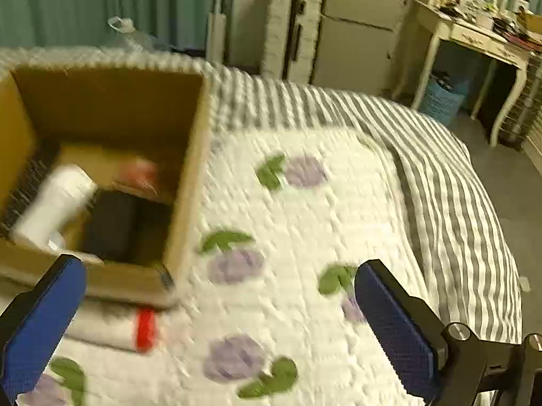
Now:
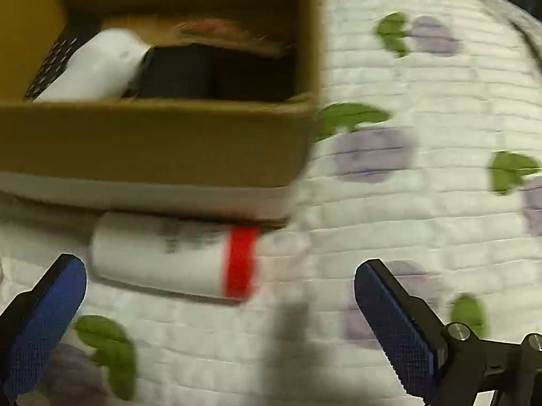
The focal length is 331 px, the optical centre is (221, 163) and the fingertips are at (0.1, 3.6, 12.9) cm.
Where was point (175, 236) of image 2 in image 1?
[108, 313]
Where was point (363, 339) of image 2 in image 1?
[216, 377]
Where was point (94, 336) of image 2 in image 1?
[60, 369]
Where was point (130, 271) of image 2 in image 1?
[83, 331]
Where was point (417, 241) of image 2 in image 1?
[256, 323]
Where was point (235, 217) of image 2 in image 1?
[141, 304]
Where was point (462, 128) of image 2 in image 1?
[310, 246]
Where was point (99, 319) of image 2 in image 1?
[64, 359]
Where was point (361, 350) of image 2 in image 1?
[215, 383]
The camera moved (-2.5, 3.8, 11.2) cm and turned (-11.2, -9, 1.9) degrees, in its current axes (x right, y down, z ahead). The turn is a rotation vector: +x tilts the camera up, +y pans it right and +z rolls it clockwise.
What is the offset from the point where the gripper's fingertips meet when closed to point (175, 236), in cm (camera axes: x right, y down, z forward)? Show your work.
Same point in image 1: (108, 313)
Lens distortion: too large to triangulate
Depth ≈ 14.2 cm
Right of the camera = (x - centre x) × depth / focal length = (175 - 221) × 14.2 / 331 = -2.0 cm
Down from the camera = (y - centre y) × depth / focal length = (236 - 163) × 14.2 / 331 = 3.1 cm
From the fingertips = (right, down, depth) - fingertips = (-2.0, 3.1, 14.2) - (0.1, 3.6, 12.9) = (-2.1, -0.5, 1.3) cm
Between the fingers? maybe
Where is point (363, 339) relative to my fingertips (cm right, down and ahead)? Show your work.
Same point in image 1: (216, 377)
Lens distortion: too large to triangulate
Depth ≈ 11.7 cm
Right of the camera ≈ 6.1 cm
Down from the camera ≈ 7.5 cm
From the fingertips = (right, down, depth) - fingertips = (6.1, 7.5, 11.7) - (0.1, 3.6, 12.9) = (6.0, 3.9, -1.2) cm
Between the fingers? no
